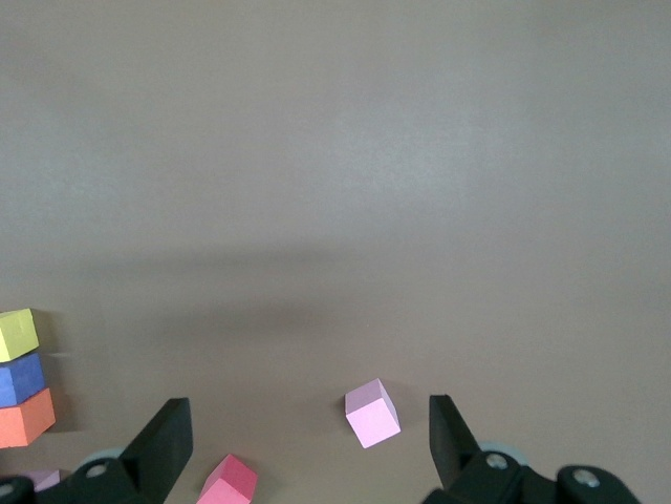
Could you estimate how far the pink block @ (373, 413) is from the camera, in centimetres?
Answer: roughly 57.8 cm
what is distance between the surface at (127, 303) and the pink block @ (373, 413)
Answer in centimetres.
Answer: roughly 40.6 cm
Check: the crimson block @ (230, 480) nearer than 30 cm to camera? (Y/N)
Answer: N
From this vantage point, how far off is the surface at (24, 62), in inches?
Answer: roughly 22.6 in
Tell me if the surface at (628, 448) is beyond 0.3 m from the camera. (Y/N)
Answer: Y
